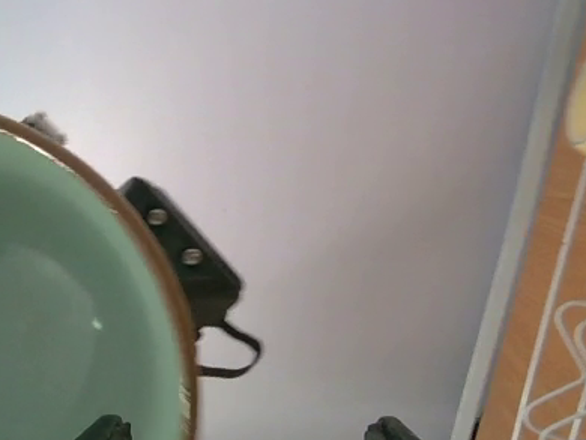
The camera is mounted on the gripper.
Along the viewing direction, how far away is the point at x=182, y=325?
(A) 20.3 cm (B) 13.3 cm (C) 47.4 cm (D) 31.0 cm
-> (B)
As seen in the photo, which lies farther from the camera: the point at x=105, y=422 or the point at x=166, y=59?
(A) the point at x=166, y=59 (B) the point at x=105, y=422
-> (A)
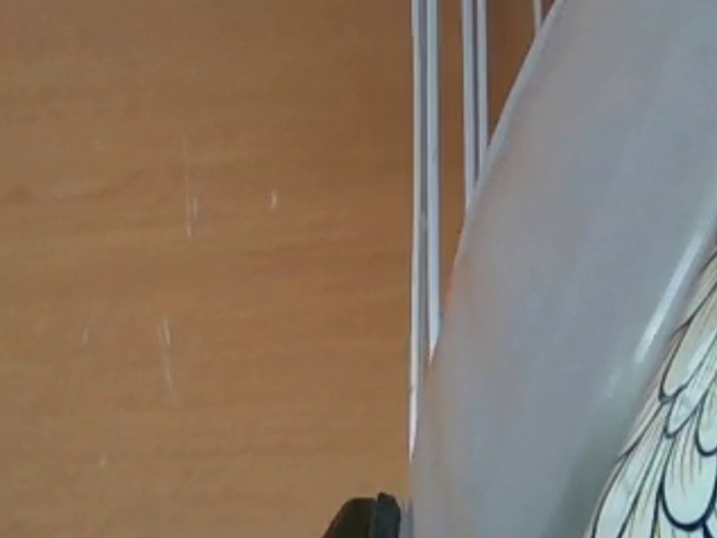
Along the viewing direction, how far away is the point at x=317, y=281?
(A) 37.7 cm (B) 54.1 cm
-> (A)
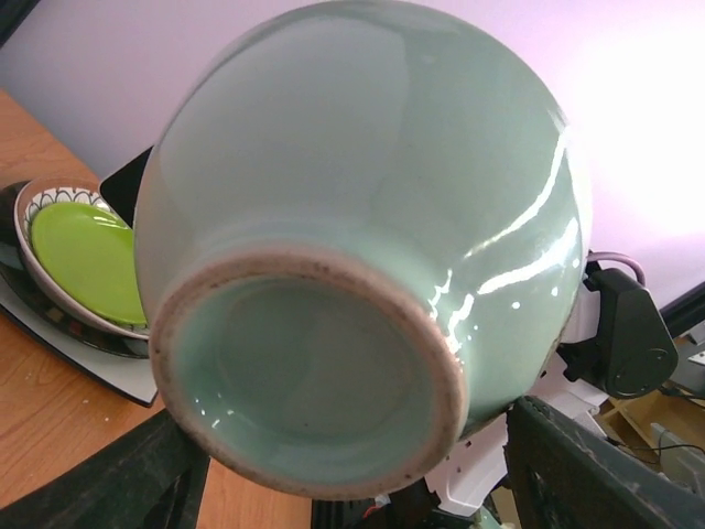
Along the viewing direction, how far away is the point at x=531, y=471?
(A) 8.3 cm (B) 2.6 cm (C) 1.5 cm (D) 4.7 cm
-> (A)
